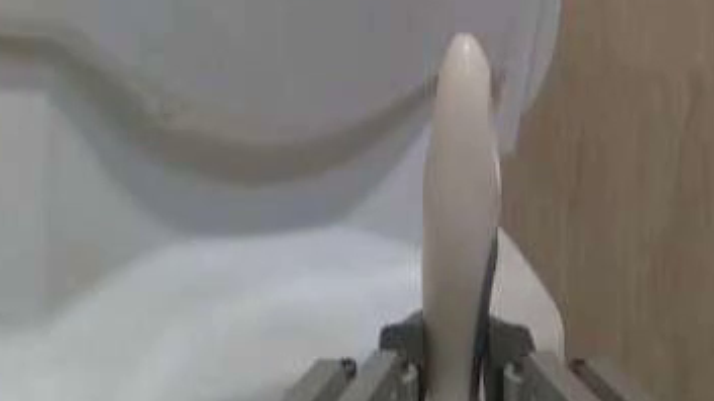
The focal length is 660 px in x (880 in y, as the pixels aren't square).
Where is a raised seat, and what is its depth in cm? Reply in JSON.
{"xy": [181, 49], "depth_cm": 27.4}
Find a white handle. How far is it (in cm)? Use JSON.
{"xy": [460, 191], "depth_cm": 19.7}
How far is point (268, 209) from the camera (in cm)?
34.5
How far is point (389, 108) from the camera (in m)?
0.37
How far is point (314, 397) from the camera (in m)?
0.14
